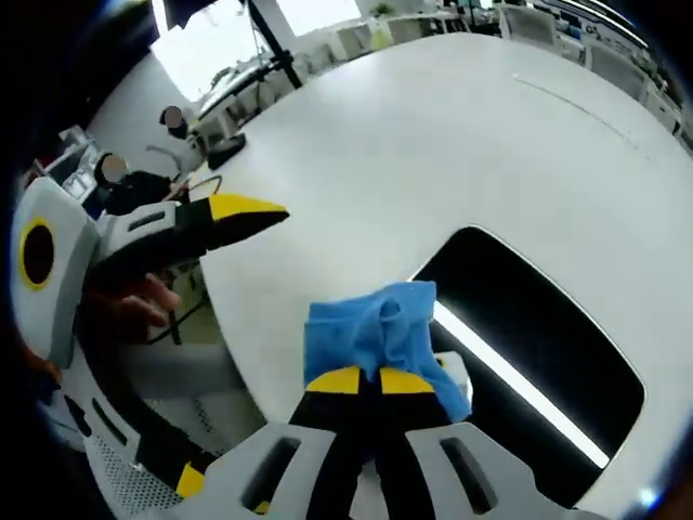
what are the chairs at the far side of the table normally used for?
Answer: they're normally used for sitting on.
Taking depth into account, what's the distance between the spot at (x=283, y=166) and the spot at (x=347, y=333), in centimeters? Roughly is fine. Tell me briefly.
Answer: Measured point to point, the spot at (x=283, y=166) and the spot at (x=347, y=333) are 24 cm apart.
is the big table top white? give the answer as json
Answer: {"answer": "yes"}
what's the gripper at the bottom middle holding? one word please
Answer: cloth
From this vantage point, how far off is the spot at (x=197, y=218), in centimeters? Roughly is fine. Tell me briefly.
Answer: The spot at (x=197, y=218) has a depth from the camera of 10 cm.
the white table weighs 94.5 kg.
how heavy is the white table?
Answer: the white table weighs 94.5 kg.
